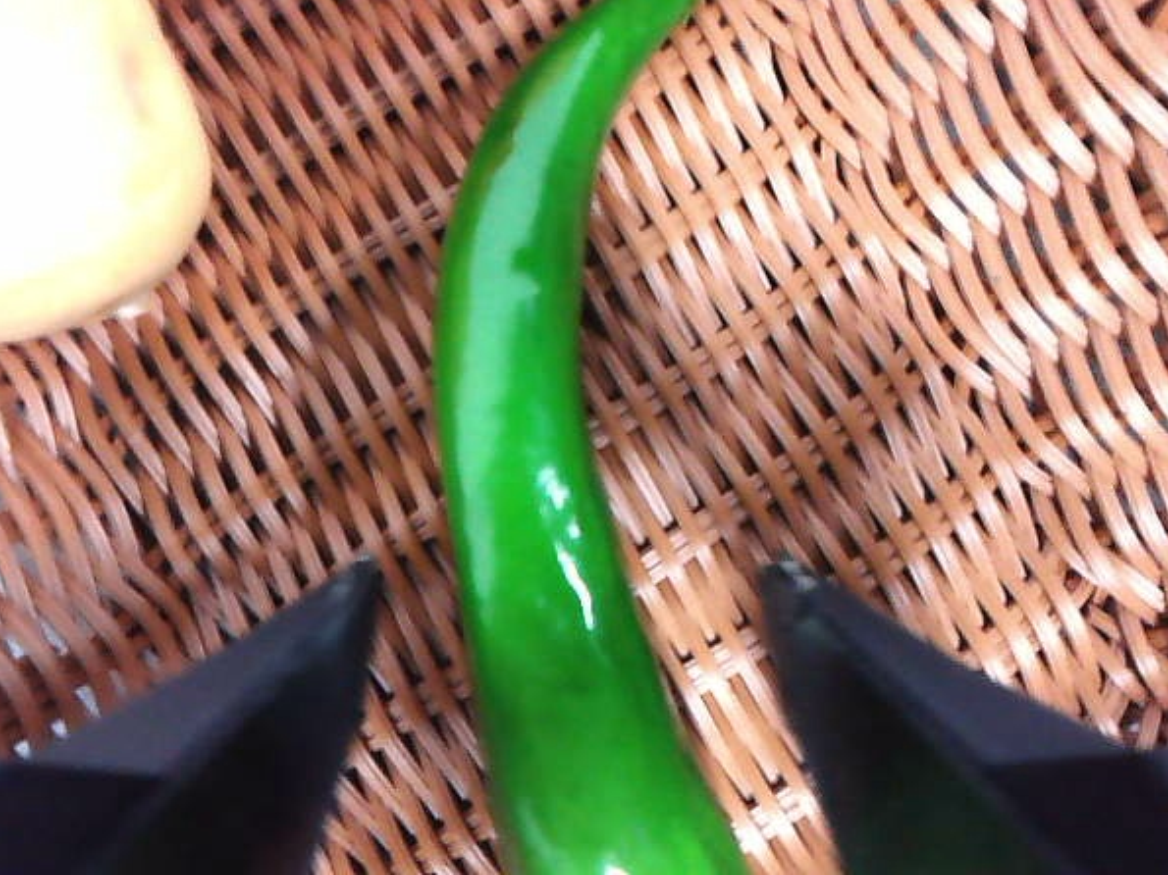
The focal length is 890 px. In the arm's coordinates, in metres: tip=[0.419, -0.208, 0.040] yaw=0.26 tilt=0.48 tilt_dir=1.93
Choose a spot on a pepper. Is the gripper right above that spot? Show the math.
Pepper: pixel (529, 503)
Spot straight below the gripper: (571, 585)
Gap right in the image ≈ -0.005 m
Gap up in the image ≈ 0.012 m
Image right, in the arm's axes = (cos(yaw), sin(yaw)) = (cos(0.26), sin(0.26)) = (0.966, 0.257)
Image up, in the arm's axes = (-sin(yaw), cos(yaw)) = (-0.257, 0.966)
Move = gap right * image right + gap up * image up = -0.005 * (0.966, 0.257) + 0.012 * (-0.257, 0.966) = (-0.008, 0.010) m
Target = tip + move = (0.419, -0.208) + (-0.008, 0.010) = (0.411, -0.198) m
Distance to move = sqrt((-0.008)^2 + 0.010^2) = 0.013 m
Lined up (within 0.02 m)? 0.013 < 0.02, so yes
